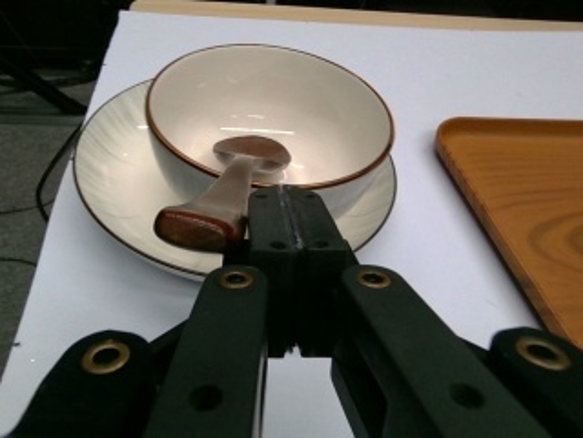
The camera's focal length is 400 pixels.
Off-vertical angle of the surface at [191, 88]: 25°
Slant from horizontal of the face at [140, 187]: 17°
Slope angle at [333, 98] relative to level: 61°
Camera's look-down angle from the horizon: 47°
